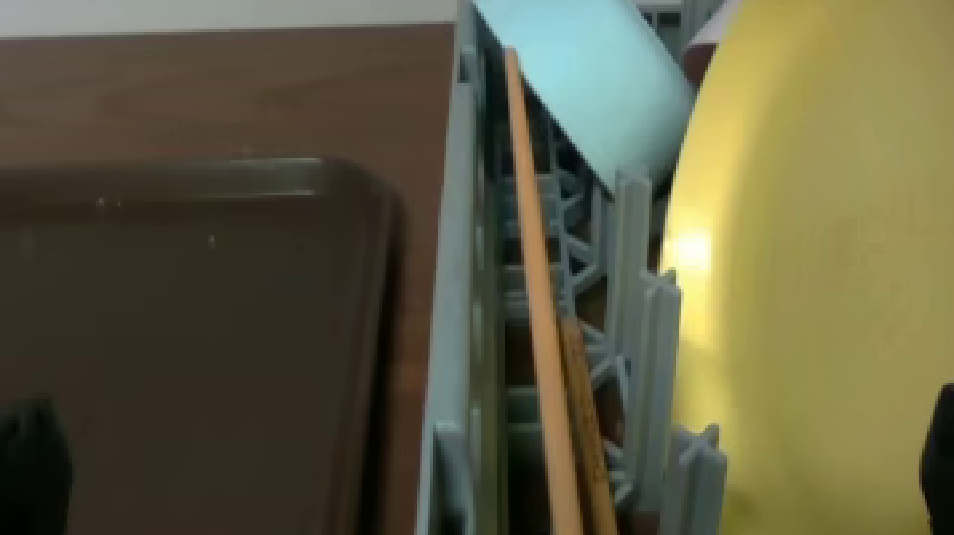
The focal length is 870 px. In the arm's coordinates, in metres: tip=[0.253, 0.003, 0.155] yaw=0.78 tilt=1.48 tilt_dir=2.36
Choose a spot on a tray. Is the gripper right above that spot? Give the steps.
Tray: pixel (156, 295)
Going straight down, the gripper lands: below the image
Offset right in the image ~ -0.150 m
Offset up in the image ~ 0.224 m
Image right, in the arm's axes = (cos(yaw), sin(yaw)) = (cos(0.78), sin(0.78)) = (0.711, 0.703)
Image up, in the arm's axes = (-sin(yaw), cos(yaw)) = (-0.703, 0.711)
Move = offset right * image right + offset up * image up = -0.150 * (0.711, 0.703) + 0.224 * (-0.703, 0.711) = (-0.264, 0.054) m
New position = tip + move = (0.253, 0.003) + (-0.264, 0.054) = (-0.011, 0.057) m
Distance to move = sqrt((-0.264)**2 + 0.054**2) = 0.269 m
Lined up (within 0.02 m)? 0.269 >= 0.02, so no
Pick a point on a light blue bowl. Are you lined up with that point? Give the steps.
Light blue bowl: pixel (602, 73)
Going straight down, the gripper lands: below the image
Offset right in the image ~ 0.039 m
Offset up in the image ~ 0.224 m
Image right, in the arm's axes = (cos(yaw), sin(yaw)) = (cos(0.78), sin(0.78)) = (0.711, 0.703)
Image up, in the arm's axes = (-sin(yaw), cos(yaw)) = (-0.703, 0.711)
Move = offset right * image right + offset up * image up = 0.039 * (0.711, 0.703) + 0.224 * (-0.703, 0.711) = (-0.130, 0.187) m
New position = tip + move = (0.253, 0.003) + (-0.130, 0.187) = (0.123, 0.190) m
Distance to move = sqrt((-0.130)**2 + 0.187**2) = 0.228 m
Lined up (within 0.02 m)? 0.228 >= 0.02, so no
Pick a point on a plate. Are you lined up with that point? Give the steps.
Plate: pixel (904, 220)
Going straight down, the gripper lands: below the image
Offset right in the image ~ 0.103 m
Offset up in the image ~ 0.116 m
Image right, in the arm's axes = (cos(yaw), sin(yaw)) = (cos(0.78), sin(0.78)) = (0.711, 0.703)
Image up, in the arm's axes = (-sin(yaw), cos(yaw)) = (-0.703, 0.711)
Move = offset right * image right + offset up * image up = 0.103 * (0.711, 0.703) + 0.116 * (-0.703, 0.711) = (-0.008, 0.155) m
New position = tip + move = (0.253, 0.003) + (-0.008, 0.155) = (0.245, 0.158) m
Distance to move = sqrt((-0.008)**2 + 0.155**2) = 0.155 m
Lined up (within 0.02 m)? 0.155 >= 0.02, so no
